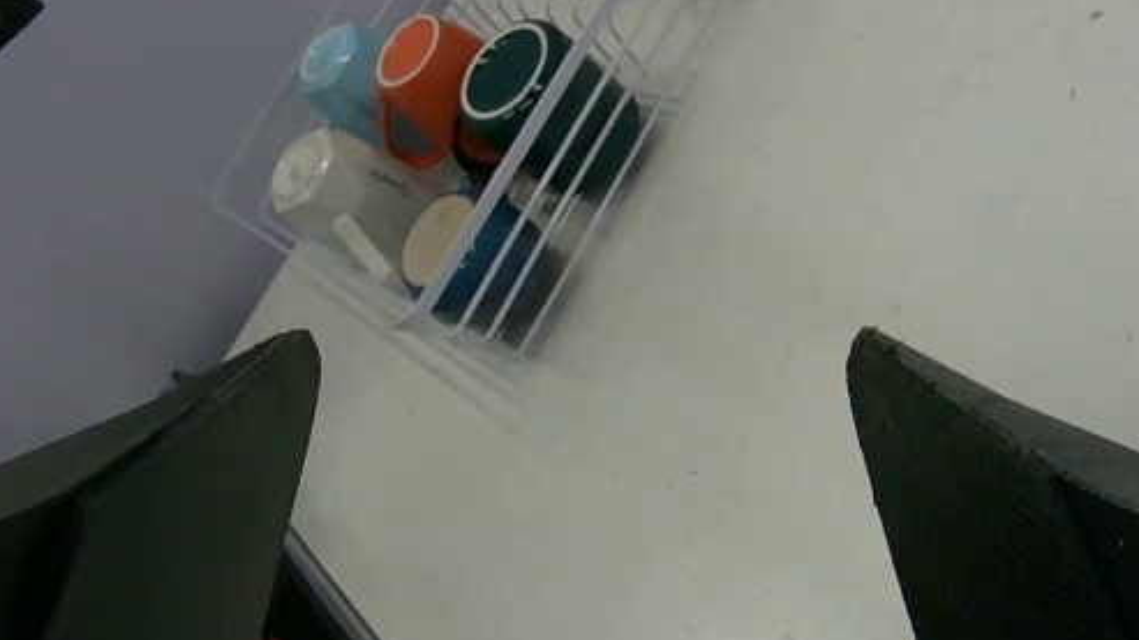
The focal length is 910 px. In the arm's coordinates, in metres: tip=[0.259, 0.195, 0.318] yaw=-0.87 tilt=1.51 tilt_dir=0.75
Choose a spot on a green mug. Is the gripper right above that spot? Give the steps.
Green mug: at (514, 68)
Going straight down, the gripper lands at: (1050, 619)
Offset right in the image ≈ -0.195 m
Offset up in the image ≈ 0.316 m
Image right, in the arm's axes = (cos(yaw), sin(yaw)) = (cos(-0.87), sin(-0.87)) = (0.645, -0.764)
Image up, in the arm's axes = (-sin(yaw), cos(yaw)) = (0.764, 0.645)
Move = offset right · image right + offset up · image up = -0.195 · (0.645, -0.764) + 0.316 · (0.764, 0.645) = (0.116, 0.353) m
Goal = tip + move = (0.259, 0.195) + (0.116, 0.353) = (0.375, 0.548) m
Distance to move = √(0.116² + 0.353²) = 0.372 m
Lined up (within 0.02 m)? 0.372 ≥ 0.02, so no
